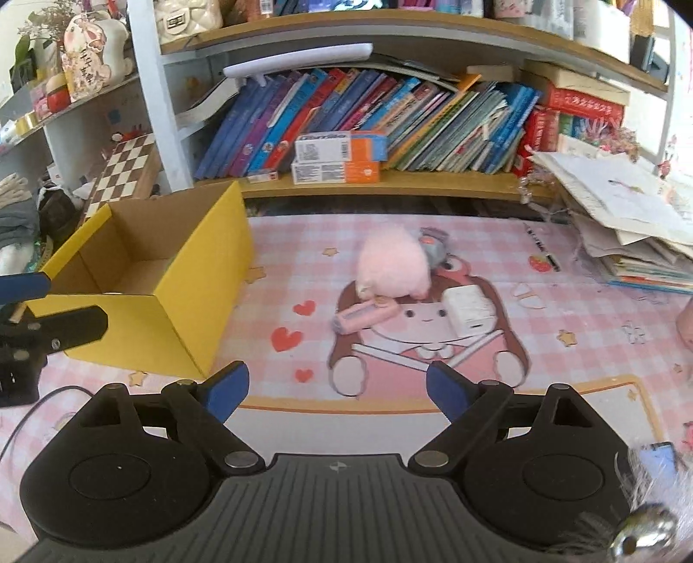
Operator: Please report the distance between the lens and the spot at (342, 298).
[A] 54.5 inches
[B] 28.4 inches
[C] 104.8 inches
[D] 14.8 inches
Robot: [D]
Operator: Kindly provide the distance between the spot at (342, 298) and the spot at (479, 140).
[A] 3.4 inches
[B] 15.4 inches
[C] 5.7 inches
[D] 9.3 inches
Robot: [B]
Operator: Which of the spot at (479, 140) and the spot at (189, 417) is at the greater distance from the camera?
[A] the spot at (479, 140)
[B] the spot at (189, 417)
Robot: [A]
Operator: camera distance: the spot at (608, 335) less than the spot at (315, 77)?
[A] No
[B] Yes
Robot: [B]
